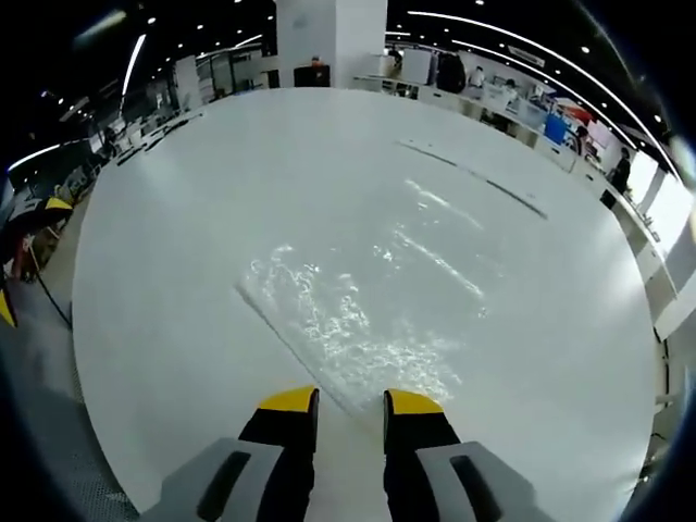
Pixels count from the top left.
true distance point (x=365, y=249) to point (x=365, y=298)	0.049 m.
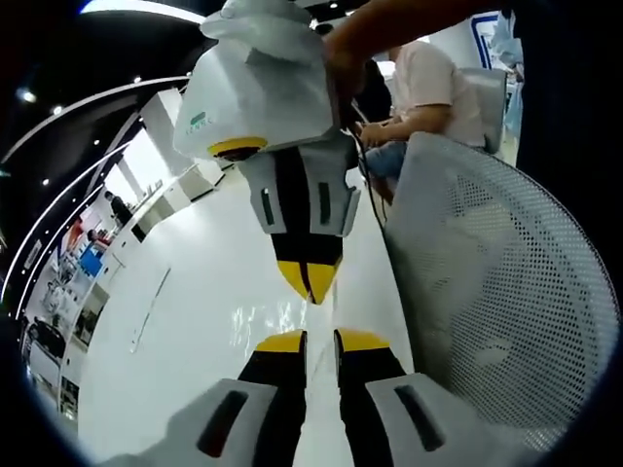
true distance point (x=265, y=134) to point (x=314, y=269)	0.109 m.
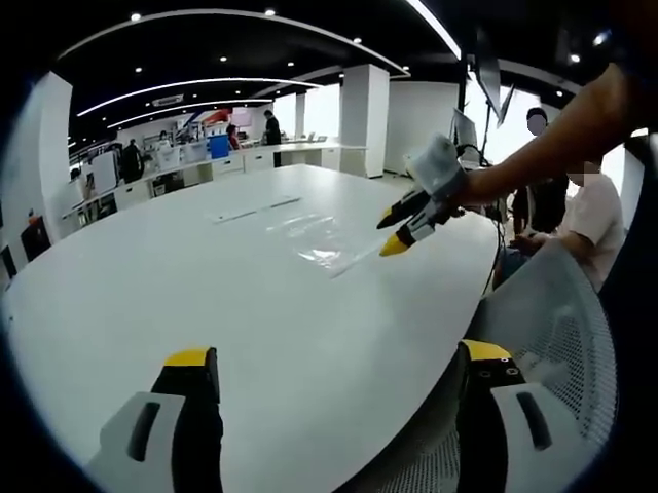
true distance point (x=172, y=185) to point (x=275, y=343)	4.956 m.
